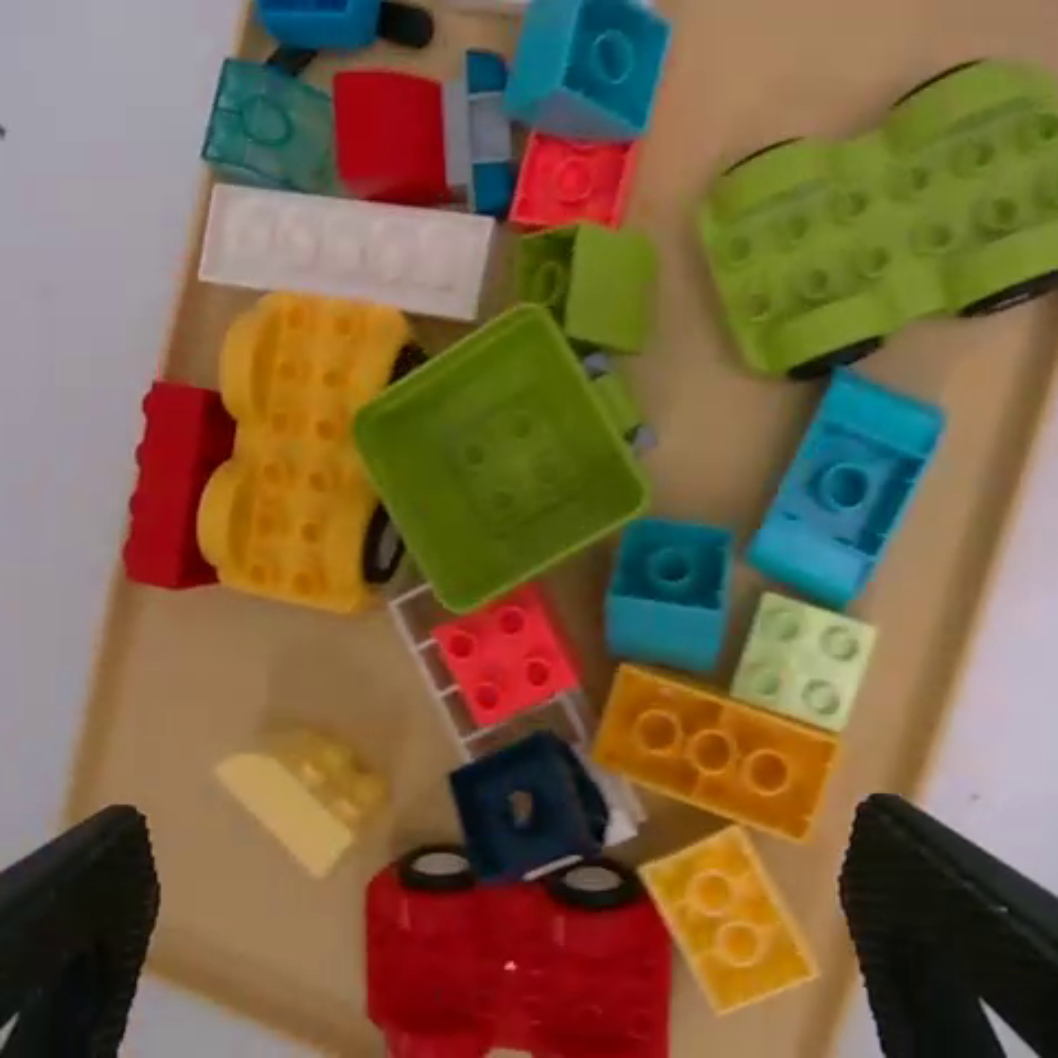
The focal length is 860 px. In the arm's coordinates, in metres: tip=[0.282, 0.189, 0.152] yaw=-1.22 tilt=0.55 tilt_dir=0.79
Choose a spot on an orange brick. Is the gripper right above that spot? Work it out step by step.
Orange brick: pixel (719, 757)
Where the gripper would land: (643, 672)
Gap right in the image: about 0.021 m
Gap up in the image: about -0.025 m
Image right, in the arm's axes = (cos(yaw), sin(yaw)) = (cos(-1.22), sin(-1.22)) = (0.344, -0.939)
Image up, in the arm's axes = (-sin(yaw), cos(yaw)) = (0.939, 0.344)
Move = gap right * image right + gap up * image up = 0.021 * (0.344, -0.939) + (-0.025) * (0.939, 0.344) = (-0.016, -0.028) m
Goal = tip + move = (0.282, 0.189) + (-0.016, -0.028) = (0.266, 0.161) m
Length of the move = sqrt((-0.016)^2 + (-0.028)^2) = 0.032 m
Lined up (within 0.02 m)? 0.032 >= 0.02, so no
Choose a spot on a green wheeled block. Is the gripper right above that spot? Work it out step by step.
Green wheeled block: pixel (902, 214)
Where the gripper would land: (643, 672)
Gap right in the image: about 0.072 m
Gap up in the image: about 0.123 m
Image right, in the arm's axes = (cos(yaw), sin(yaw)) = (cos(-1.22), sin(-1.22)) = (0.344, -0.939)
Image up, in the arm's axes = (-sin(yaw), cos(yaw)) = (0.939, 0.344)
Move = gap right * image right + gap up * image up = 0.072 * (0.344, -0.939) + 0.123 * (0.939, 0.344) = (0.140, -0.025) m
Goal = tip + move = (0.282, 0.189) + (0.140, -0.025) = (0.422, 0.164) m
Length of the move = sqrt(0.140^2 + (-0.025)^2) = 0.142 m
Lined up (within 0.02 m)? 0.142 >= 0.02, so no
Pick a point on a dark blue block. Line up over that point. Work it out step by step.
Dark blue block: pixel (527, 805)
Where the gripper would land: (643, 672)
Gap right in the image: about -0.033 m
Gap up in the image: about -0.038 m
Image right, in the arm's axes = (cos(yaw), sin(yaw)) = (cos(-1.22), sin(-1.22)) = (0.344, -0.939)
Image up, in the arm's axes = (-sin(yaw), cos(yaw)) = (0.939, 0.344)
Move = gap right * image right + gap up * image up = -0.033 * (0.344, -0.939) + (-0.038) * (0.939, 0.344) = (-0.047, 0.018) m
Goal = tip + move = (0.282, 0.189) + (-0.047, 0.018) = (0.235, 0.207) m
Length of the move = sqrt((-0.047)^2 + 0.018^2) = 0.050 m
Lined up already (within 0.02 m)? 0.050 >= 0.02, so no
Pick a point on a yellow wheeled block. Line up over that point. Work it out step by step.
Yellow wheeled block: pixel (298, 406)
Where the gripper would land: (643, 672)
Gap right in the image: about -0.104 m
Gap up in the image: about 0.082 m
Image right, in the arm's axes = (cos(yaw), sin(yaw)) = (cos(-1.22), sin(-1.22)) = (0.344, -0.939)
Image up, in the arm's axes = (-sin(yaw), cos(yaw)) = (0.939, 0.344)
Move = gap right * image right + gap up * image up = -0.104 * (0.344, -0.939) + 0.082 * (0.939, 0.344) = (0.041, 0.126) m
Goal = tip + move = (0.282, 0.189) + (0.041, 0.126) = (0.323, 0.315) m
Length of the move = sqrt(0.041^2 + 0.126^2) = 0.133 m
Lined up already (within 0.02 m)? 0.133 >= 0.02, so no
